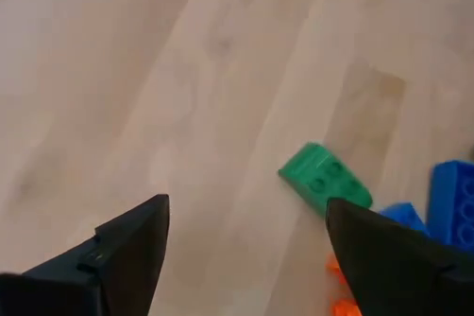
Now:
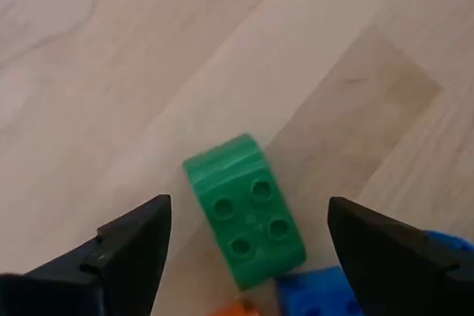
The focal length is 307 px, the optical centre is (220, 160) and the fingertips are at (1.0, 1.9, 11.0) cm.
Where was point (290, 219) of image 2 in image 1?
[356, 179]
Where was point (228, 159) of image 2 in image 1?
[308, 157]
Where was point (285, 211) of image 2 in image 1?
[352, 175]
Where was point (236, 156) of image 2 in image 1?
[311, 154]
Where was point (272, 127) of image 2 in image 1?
[320, 134]
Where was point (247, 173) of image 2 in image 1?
[322, 161]
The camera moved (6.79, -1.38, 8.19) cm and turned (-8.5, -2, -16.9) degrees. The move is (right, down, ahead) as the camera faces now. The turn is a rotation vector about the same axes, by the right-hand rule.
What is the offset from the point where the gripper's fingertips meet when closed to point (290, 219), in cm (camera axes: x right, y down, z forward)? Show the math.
In image 1: (356, 179)
Lens distortion: small
With the camera's turn undone = (356, 179) rotated by (8.5, 2, 16.9) degrees = (363, 175)
Shift in x = 363 - 290 = 73 px
Pixels from centre = 363 - 220 = 143 px
Depth = (focal length × move right - pixels from centre × move ahead) / shift = (307 × 6.79 - 143 × 8.19) / 73 = (2084.53 - 1171.17) / 73 = 913.36 / 73 = 12.5 cm
Right of the camera = (x - centre x) × depth / focal length = (290 - 220) × 12.5 / 307 = 2.9 cm
Down from the camera = (y - centre y) × depth / focal length = (219 - 160) × 12.5 / 307 = 2.4 cm
Offset = (right, down, depth) - fingertips = (2.9, 2.4, 12.5) - (1.0, 1.9, 11.0) = (1.9, 0.5, 1.5) cm
Between the fingers? maybe
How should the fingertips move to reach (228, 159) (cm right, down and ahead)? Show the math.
In image 1: (308, 157)
Lens distortion: small
With the camera's turn undone = (308, 157) rotated by (8.5, 2, 16.9) degrees = (324, 139)
Shift in x = 324 - 228 = 96 px
Pixels from centre = 324 - 220 = 104 px
Depth = (focal length × move right - pixels from centre × move ahead) / shift = (307 × 6.79 - 104 × 8.19) / 96 = (2084.53 - 851.76) / 96 = 1232.77 / 96 = 12.8 cm
Right of the camera = (x - centre x) × depth / focal length = (228 - 220) × 12.8 / 307 = 0.3 cm
Down from the camera = (y - centre y) × depth / focal length = (159 - 160) × 12.8 / 307 = 0.0 cm
Offset = (right, down, depth) - fingertips = (0.3, 0.0, 12.8) - (1.0, 1.9, 11.0) = (-0.7, -1.9, 1.8) cm
Between the fingers? no
